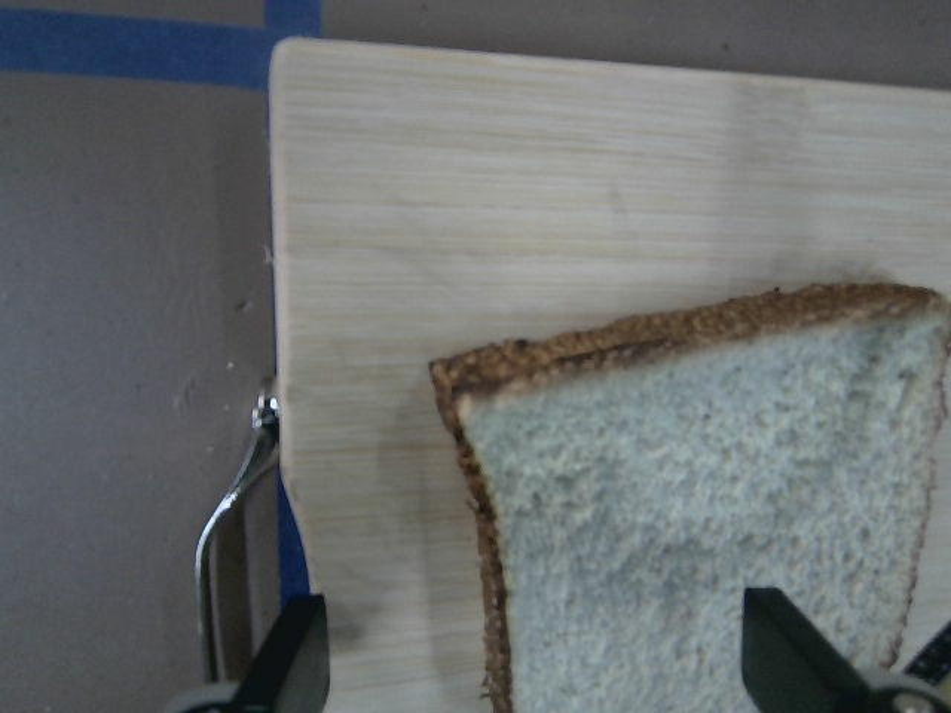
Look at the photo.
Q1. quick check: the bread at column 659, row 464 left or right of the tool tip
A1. right

